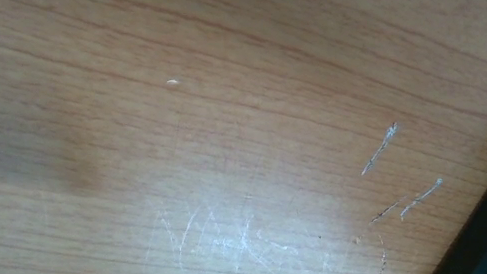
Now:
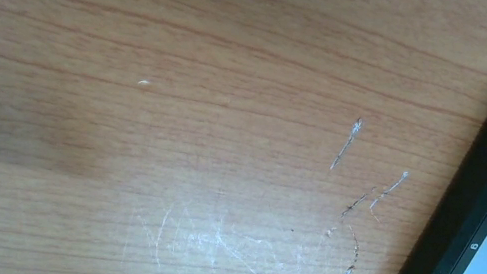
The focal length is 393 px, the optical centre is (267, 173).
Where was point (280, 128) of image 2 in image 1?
[312, 131]
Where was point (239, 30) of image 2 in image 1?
[273, 28]
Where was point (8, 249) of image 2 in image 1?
[30, 251]
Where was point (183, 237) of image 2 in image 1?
[207, 242]
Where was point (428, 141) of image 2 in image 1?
[465, 147]
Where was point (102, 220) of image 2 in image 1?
[126, 223]
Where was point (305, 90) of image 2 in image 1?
[339, 92]
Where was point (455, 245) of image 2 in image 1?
out of view
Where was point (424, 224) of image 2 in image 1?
[456, 233]
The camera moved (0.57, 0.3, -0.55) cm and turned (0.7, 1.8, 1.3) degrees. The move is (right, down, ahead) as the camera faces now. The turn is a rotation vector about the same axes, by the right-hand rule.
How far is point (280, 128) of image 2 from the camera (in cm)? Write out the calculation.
Match in image 1: (312, 131)
Lens distortion: small
Corrected for the turn = (312, 131) rotated by (-0.7, -1.8, -1.3) degrees = (299, 135)
Shift in x = 299 - 280 = 19 px
Pixels from centre = 299 - 267 = 32 px
Depth = (focal length × move right - pixels from centre × move ahead) / shift = (393 × 0.57 - 32 × (-0.55)) / 19 = (224.01 - (-17.6)) / 19 = 241.61 / 19 = 12.7 cm
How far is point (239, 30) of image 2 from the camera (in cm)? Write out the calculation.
Match in image 1: (273, 28)
Lens distortion: small
Corrected for the turn = (273, 28) rotated by (-0.7, -1.8, -1.3) degrees = (257, 33)
Shift in x = 257 - 239 = 18 px
Pixels from centre = 257 - 267 = -10 px
Depth = (focal length × move right - pixels from centre × move ahead) / shift = (393 × 0.57 - (-10) × (-0.55)) / 18 = (224.01 - 5.5) / 18 = 218.51 / 18 = 12.1 cm
